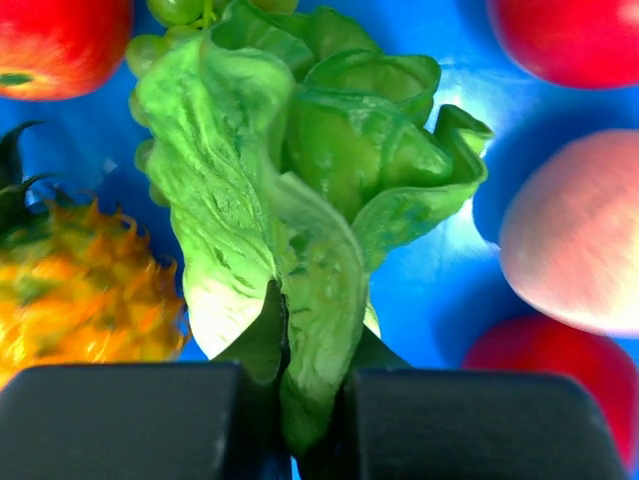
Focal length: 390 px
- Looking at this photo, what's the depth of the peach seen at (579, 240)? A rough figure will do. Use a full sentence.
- The peach seen at (579, 240) sits 5 inches from the camera.
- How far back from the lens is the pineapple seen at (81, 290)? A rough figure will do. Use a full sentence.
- The camera is separated from the pineapple seen at (81, 290) by 6 inches.
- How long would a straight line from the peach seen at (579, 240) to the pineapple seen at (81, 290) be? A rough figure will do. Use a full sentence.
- The vector from the peach seen at (579, 240) to the pineapple seen at (81, 290) has a length of 7 inches.
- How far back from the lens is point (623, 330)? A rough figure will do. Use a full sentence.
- In this image, the depth of point (623, 330) is roughly 5 inches.
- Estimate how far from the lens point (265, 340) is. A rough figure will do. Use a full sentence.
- Relative to the camera, point (265, 340) sits at a depth of 4 inches.
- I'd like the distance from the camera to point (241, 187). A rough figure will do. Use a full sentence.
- Point (241, 187) lies at roughly 4 inches from the camera.
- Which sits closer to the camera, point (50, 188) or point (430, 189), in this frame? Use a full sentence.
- Comparing how far point (50, 188) and point (430, 189) are from the camera, the nearer is point (430, 189).
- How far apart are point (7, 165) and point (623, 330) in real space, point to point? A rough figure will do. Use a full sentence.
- Measured in 3D, the distance from point (7, 165) to point (623, 330) is 10 inches.
